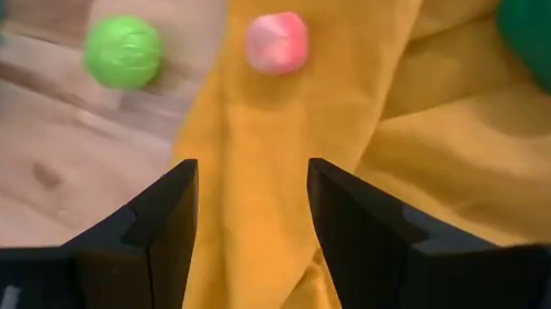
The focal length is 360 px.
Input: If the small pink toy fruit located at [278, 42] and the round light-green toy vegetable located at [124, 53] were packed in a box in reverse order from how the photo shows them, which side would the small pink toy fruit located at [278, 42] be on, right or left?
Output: Left.
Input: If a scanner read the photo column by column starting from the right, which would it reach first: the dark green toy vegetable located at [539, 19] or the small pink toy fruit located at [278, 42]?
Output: The dark green toy vegetable.
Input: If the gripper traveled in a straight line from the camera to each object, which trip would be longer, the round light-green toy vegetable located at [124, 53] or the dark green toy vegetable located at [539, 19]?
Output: The round light-green toy vegetable.
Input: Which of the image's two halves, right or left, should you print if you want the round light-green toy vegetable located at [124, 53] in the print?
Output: Left.
